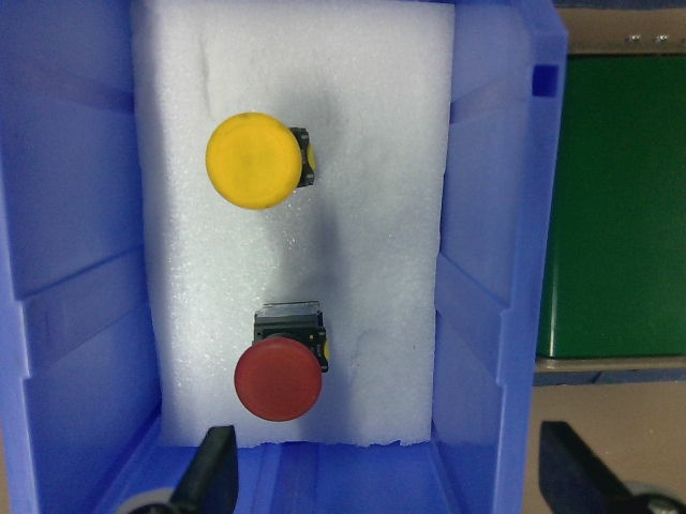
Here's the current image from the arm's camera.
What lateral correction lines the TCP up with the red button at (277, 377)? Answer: left 4 cm
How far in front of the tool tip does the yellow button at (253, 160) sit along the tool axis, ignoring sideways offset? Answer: 5 cm
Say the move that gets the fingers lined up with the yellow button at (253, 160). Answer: left 5 cm / up 9 cm
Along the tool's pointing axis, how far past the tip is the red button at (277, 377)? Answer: 6 cm
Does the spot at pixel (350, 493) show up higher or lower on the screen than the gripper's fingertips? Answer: lower
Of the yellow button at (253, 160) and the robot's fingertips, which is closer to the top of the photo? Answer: the yellow button at (253, 160)
